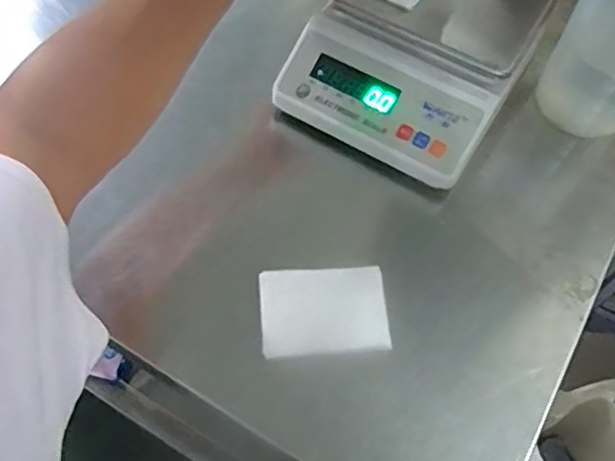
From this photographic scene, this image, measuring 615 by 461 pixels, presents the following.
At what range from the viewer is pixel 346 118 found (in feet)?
1.828

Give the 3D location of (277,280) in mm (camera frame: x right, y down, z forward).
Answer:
(-25, 42, 498)

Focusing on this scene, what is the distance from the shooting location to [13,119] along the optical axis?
374mm

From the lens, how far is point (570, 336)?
493mm

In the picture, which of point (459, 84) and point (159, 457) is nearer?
point (459, 84)

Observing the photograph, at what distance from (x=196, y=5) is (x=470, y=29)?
0.846ft

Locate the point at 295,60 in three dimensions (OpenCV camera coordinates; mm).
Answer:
(-12, -156, 571)

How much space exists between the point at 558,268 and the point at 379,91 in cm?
22.0

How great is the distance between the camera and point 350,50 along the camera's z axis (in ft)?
1.856

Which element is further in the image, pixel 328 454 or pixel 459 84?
pixel 459 84

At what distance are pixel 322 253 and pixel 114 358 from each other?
0.522 m

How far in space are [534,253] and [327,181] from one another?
210mm

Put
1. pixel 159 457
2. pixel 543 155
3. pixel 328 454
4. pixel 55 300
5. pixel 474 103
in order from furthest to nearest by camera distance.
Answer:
1. pixel 159 457
2. pixel 543 155
3. pixel 474 103
4. pixel 328 454
5. pixel 55 300

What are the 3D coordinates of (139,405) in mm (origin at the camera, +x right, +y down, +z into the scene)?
(-279, 291, 993)

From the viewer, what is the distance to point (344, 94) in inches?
22.03

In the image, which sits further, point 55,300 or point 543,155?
point 543,155

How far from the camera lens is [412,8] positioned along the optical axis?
566 mm

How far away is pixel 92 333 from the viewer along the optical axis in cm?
35.6

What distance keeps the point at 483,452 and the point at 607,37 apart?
368 mm

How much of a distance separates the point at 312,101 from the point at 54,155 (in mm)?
256

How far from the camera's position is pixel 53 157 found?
1.246 feet

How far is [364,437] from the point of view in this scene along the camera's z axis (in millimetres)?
463

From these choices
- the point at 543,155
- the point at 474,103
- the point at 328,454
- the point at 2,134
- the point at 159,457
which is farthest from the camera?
the point at 159,457
